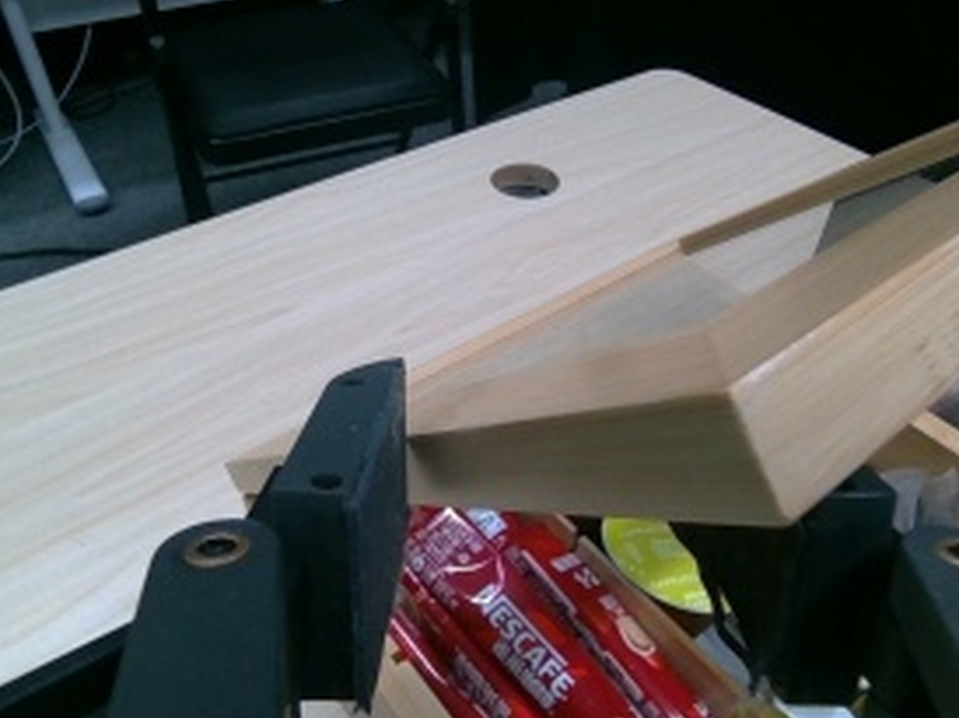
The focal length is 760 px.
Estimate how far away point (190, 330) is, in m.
0.426
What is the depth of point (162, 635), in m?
0.060
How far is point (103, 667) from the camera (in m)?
0.068
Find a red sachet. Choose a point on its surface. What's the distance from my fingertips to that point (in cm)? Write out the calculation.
Where the fingertips would meet: pixel (551, 439), depth ≈ 11.4 cm
Red sachet: pixel (488, 597), depth ≈ 22.5 cm
Forward = object depth − fingertip depth = 22.5 − 11.4 = 11.1 cm
Right of the fingertips ≈ -0.9 cm
Down from the fingertips ≈ 5.4 cm
Distance = √(forward² + right² + down²) = √(11.1² + (-0.9)² + 5.4²) = 12.4 cm
